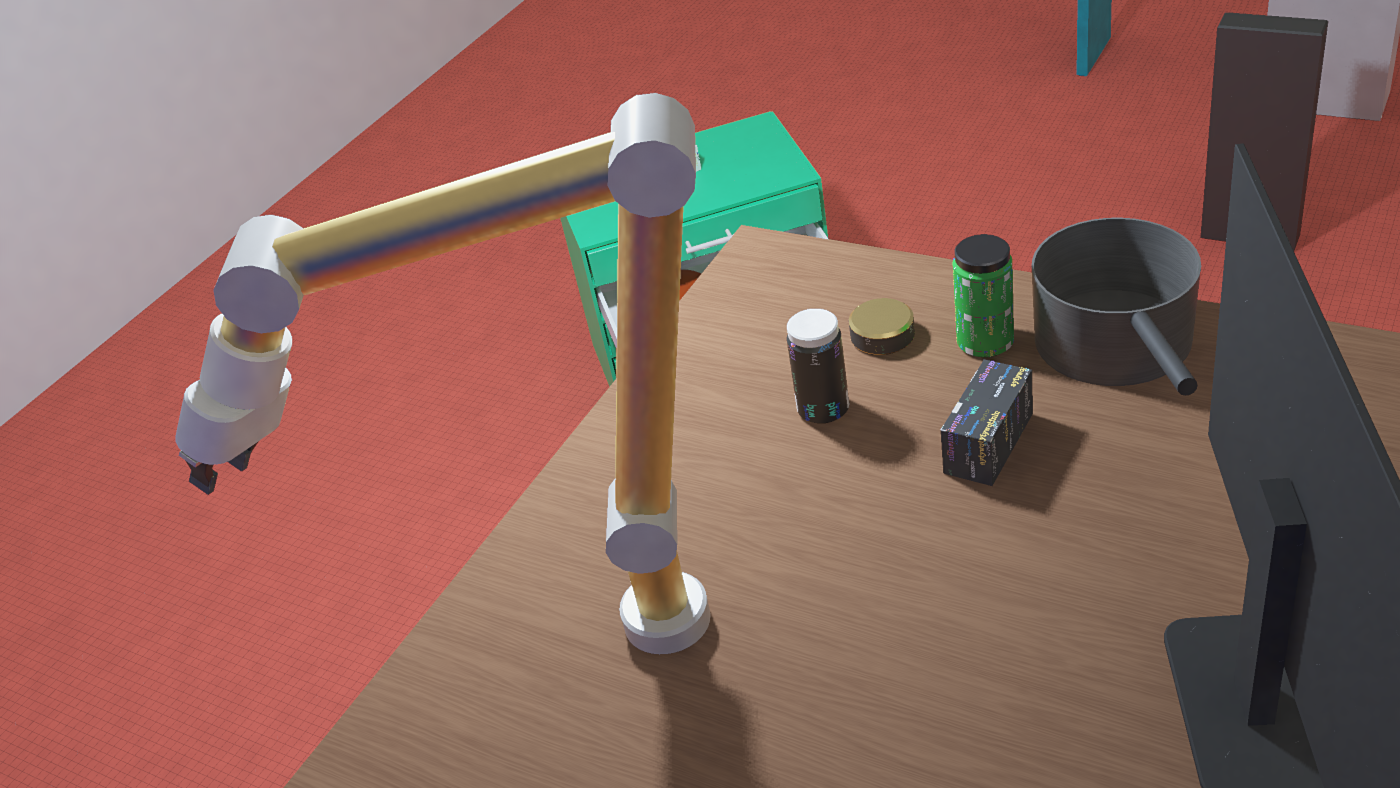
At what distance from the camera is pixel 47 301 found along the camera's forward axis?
3.602 meters

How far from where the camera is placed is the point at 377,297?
373.7cm

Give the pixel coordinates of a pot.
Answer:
(1116,283)

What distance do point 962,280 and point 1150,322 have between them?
0.235m

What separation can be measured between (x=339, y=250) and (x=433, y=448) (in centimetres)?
202.4

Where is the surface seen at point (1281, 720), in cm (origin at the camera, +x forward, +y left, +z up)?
(136.6, -55.0, -30.9)

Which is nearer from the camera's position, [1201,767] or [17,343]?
[1201,767]

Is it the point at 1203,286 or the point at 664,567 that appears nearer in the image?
the point at 664,567

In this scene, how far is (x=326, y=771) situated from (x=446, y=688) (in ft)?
0.490

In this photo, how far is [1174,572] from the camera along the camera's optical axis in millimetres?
1535

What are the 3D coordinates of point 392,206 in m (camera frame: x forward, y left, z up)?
(1.244, 0.265, 0.161)

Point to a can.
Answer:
[881,326]

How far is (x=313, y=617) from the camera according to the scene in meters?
2.889

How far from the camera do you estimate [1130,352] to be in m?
1.735

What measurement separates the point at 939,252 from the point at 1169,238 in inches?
66.90

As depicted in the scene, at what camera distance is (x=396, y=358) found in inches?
138.53

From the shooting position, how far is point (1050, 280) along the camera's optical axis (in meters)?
1.871

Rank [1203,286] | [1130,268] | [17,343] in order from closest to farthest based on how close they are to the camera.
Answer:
1. [1130,268]
2. [1203,286]
3. [17,343]

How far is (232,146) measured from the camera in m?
4.017
